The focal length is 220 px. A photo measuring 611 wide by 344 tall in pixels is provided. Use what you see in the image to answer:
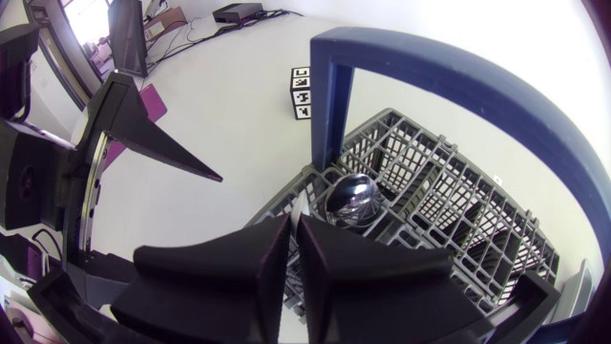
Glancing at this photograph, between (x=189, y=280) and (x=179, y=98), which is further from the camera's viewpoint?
(x=179, y=98)

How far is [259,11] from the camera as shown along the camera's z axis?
0.699 metres

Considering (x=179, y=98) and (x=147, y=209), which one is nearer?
(x=147, y=209)

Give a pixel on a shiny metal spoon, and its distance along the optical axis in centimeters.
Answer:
[348, 200], 11.1 centimeters

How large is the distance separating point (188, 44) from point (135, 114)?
80.5 cm

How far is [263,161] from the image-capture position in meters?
0.300

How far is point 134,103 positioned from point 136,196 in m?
0.291

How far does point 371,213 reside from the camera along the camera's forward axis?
11.0 centimetres

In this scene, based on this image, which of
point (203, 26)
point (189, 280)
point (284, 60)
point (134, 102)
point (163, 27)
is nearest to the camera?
point (189, 280)

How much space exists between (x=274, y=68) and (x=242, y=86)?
0.082 m

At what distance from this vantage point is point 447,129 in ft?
0.932

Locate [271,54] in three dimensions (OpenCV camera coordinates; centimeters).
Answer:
(-6.1, -25.9, 48.3)

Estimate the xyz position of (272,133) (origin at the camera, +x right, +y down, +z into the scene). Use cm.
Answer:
(-3.7, -4.2, 32.8)

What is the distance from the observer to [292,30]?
569 mm

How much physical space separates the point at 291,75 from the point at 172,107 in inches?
11.89

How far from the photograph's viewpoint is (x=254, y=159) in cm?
30.5

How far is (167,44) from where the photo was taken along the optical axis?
0.788m

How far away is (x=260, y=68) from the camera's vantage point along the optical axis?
1.486ft
